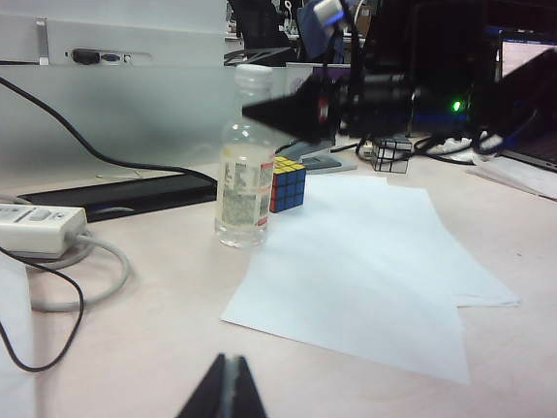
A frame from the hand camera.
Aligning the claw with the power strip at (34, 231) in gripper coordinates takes 8.8 in left and 6.4 in down.
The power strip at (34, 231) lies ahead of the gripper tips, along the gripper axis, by 11.1 in.
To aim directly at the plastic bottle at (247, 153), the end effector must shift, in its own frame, down.
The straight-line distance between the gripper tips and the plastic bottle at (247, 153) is 15.0 in.
